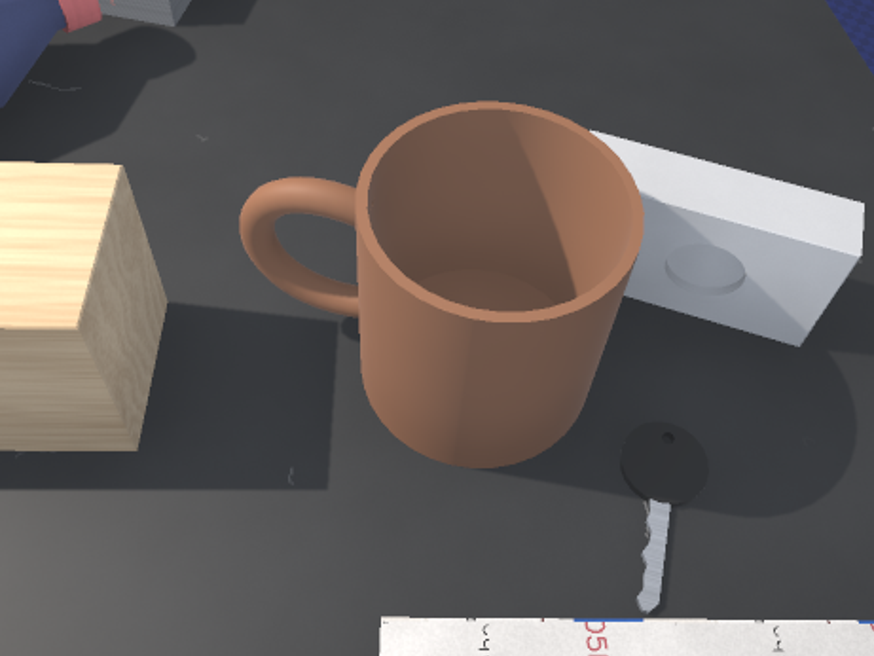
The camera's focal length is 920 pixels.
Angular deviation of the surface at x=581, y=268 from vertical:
0°
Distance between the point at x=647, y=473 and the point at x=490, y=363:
0.077 metres
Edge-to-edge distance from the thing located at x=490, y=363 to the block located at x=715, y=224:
0.008 metres
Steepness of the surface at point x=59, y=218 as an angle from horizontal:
0°
